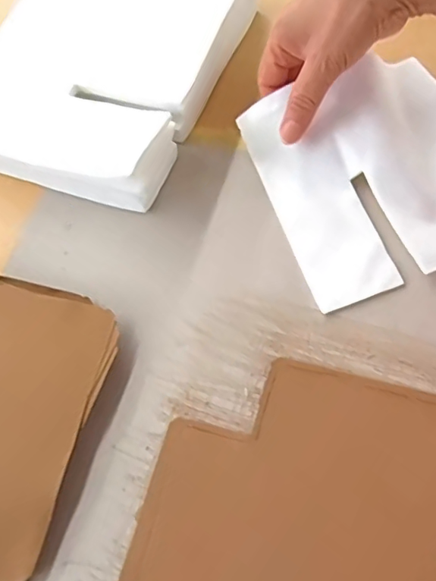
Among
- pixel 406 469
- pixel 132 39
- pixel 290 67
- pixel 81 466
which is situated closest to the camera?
pixel 406 469

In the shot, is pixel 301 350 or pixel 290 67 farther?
pixel 290 67

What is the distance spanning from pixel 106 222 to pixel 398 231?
0.721 feet

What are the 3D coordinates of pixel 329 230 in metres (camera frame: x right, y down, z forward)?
(0.083, -0.044, 0.367)

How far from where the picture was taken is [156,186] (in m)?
0.388

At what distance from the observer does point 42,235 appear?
40.8 centimetres

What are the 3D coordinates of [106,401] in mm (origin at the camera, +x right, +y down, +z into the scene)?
(-74, 75, 349)

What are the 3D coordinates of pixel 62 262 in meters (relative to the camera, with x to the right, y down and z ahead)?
(-0.116, -0.021, 0.395)

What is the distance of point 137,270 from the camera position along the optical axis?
38.1cm

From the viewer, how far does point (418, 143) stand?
14.74 inches

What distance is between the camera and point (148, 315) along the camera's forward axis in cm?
36.9

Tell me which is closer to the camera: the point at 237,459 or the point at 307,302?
the point at 237,459

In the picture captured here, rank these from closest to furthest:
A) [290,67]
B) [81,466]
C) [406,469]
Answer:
[406,469] → [81,466] → [290,67]

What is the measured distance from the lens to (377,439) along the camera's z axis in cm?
30.8

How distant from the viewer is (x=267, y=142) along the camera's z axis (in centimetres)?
39.1

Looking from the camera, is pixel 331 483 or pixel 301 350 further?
pixel 301 350

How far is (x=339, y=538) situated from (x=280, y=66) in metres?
0.321

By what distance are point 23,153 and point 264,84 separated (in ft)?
0.611

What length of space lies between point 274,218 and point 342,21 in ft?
0.455

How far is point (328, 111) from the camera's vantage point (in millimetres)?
369

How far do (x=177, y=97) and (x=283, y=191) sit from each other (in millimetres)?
105

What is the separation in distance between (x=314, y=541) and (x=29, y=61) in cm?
40.8

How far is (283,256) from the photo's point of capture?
367mm
